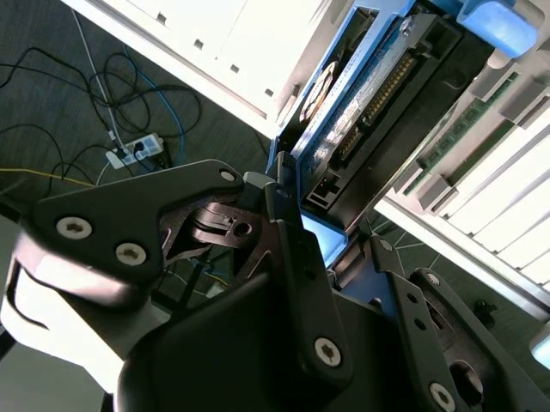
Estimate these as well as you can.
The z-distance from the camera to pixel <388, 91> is 11.7 cm.
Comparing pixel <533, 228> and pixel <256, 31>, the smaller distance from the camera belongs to pixel <256, 31>.
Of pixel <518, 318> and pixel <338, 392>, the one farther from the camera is pixel <518, 318>.
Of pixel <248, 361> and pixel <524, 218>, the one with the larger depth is pixel <524, 218>.
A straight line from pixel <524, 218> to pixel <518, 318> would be 151.7 cm long.
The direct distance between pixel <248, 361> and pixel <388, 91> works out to 9.7 cm.
